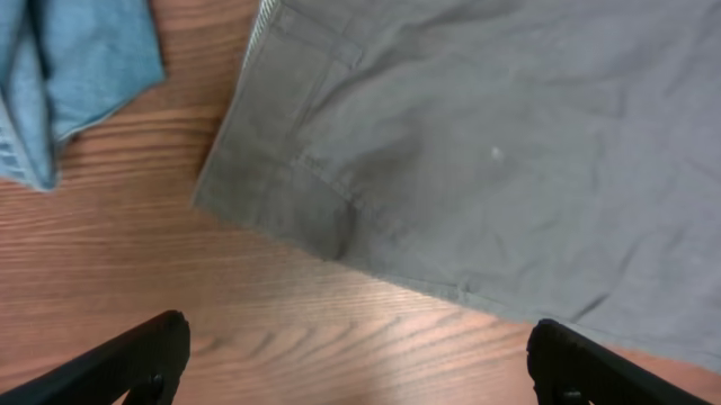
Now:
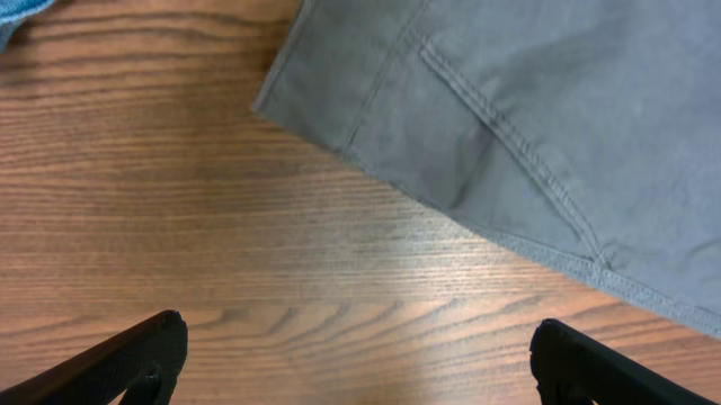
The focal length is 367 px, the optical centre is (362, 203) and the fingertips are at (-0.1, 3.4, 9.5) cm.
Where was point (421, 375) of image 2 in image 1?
[379, 385]
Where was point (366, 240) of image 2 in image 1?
[326, 273]
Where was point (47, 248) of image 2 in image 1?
[68, 293]
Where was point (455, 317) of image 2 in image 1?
[401, 332]
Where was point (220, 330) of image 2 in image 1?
[210, 356]
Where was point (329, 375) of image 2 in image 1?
[301, 391]
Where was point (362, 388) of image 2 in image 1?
[330, 402]
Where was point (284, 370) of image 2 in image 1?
[264, 390]
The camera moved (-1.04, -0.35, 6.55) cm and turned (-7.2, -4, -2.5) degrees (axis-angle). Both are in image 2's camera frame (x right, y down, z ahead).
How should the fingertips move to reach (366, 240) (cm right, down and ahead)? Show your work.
Same point in image 1: (326, 273)
Lens distortion: small
Corrected for the turn = (326, 273) rotated by (7.2, 4, 2.5) degrees = (350, 225)
Shift in x = 350 - 366 = -16 px
Pixels from centre = 350 - 362 = -12 px
Depth = (focal length * move right - pixels from centre * move ahead) / shift = (367 * (-1.04) - (-12) * 6.55) / (-16) = (-381.68 - (-78.6)) / (-16) = -303.08 / (-16) = 18.9 cm
Right of the camera = (x - centre x) * depth / focal length = (366 - 362) * 18.9 / 367 = 0.2 cm
Down from the camera = (y - centre y) * depth / focal length = (240 - 203) * 18.9 / 367 = 1.9 cm
Offset = (right, down, depth) - fingertips = (0.2, 1.9, 18.9) - (-0.1, 3.4, 9.5) = (0.3, -1.5, 9.4) cm
Between the fingers? no
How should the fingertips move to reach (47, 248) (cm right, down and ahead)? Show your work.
Same point in image 1: (68, 293)
Lens distortion: small
Corrected for the turn = (68, 293) rotated by (7.2, 4, 2.5) degrees = (111, 231)
Shift in x = 111 - 47 = 64 px
Pixels from centre = 111 - 362 = -251 px
Depth = (focal length * move right - pixels from centre * move ahead) / shift = (367 * (-1.04) - (-251) * 6.55) / 64 = (-381.68 - (-1644.05)) / 64 = 1262.37 / 64 = 19.7 cm
Right of the camera ≈ -17.1 cm
Down from the camera ≈ 2.4 cm
Offset = (right, down, depth) - fingertips = (-17.1, 2.4, 19.7) - (-0.1, 3.4, 9.5) = (-17.0, -1.0, 10.2) cm
Between the fingers? no
